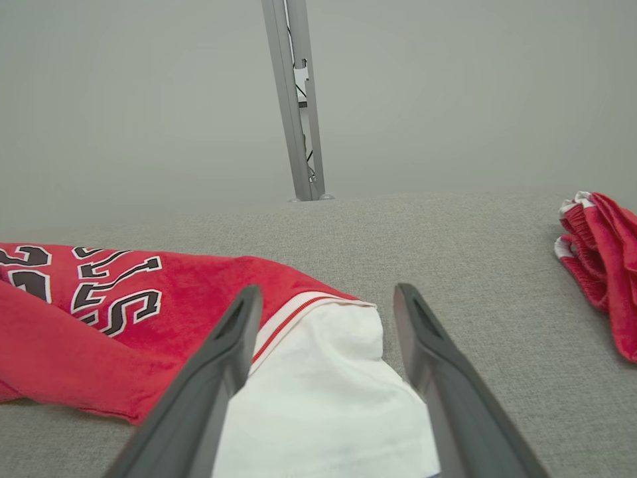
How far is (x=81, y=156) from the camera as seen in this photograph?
71.3cm

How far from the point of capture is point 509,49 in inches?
22.71

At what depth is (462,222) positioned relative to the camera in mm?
340

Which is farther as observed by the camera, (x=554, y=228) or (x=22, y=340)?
(x=554, y=228)

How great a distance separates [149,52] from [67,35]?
0.148 meters

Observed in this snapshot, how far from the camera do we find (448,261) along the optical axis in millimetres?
283

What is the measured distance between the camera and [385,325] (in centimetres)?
22.5

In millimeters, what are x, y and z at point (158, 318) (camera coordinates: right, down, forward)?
(-112, 56, 227)

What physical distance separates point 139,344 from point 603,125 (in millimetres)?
832

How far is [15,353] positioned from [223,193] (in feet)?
1.915

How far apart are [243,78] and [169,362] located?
56.7 cm

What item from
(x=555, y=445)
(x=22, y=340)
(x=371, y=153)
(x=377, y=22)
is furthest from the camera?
(x=371, y=153)

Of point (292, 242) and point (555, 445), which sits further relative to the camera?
point (292, 242)

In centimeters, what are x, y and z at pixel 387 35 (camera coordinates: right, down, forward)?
(11.7, -34.8, 58.5)

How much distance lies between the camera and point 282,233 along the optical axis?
35.9 cm

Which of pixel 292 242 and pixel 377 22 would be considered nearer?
pixel 292 242

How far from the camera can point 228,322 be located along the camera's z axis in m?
0.091

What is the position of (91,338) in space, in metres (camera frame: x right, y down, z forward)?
(-0.139, 0.061, 0.197)

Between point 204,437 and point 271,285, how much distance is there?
161 mm

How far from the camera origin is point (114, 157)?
71.1 cm

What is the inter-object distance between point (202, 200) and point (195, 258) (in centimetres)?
54.0

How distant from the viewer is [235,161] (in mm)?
706

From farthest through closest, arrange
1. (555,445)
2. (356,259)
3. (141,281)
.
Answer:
1. (356,259)
2. (141,281)
3. (555,445)
